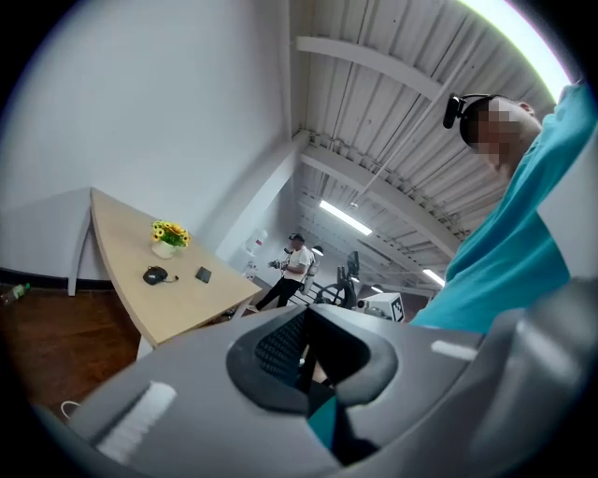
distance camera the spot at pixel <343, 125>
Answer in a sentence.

As far as I can tell, the spot at pixel <343, 125> is 1.62 m from the camera.

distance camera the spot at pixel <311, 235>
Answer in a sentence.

As far as I can tell, the spot at pixel <311, 235> is 5.29 m from the camera.

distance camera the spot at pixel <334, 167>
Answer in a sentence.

As far as I can tell, the spot at pixel <334, 167> is 2.05 m from the camera.

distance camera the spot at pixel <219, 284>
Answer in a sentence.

As far as I can tell, the spot at pixel <219, 284> is 0.71 m from the camera.

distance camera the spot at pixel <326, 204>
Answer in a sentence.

As far as I can tell, the spot at pixel <326, 204> is 2.64 m from the camera.

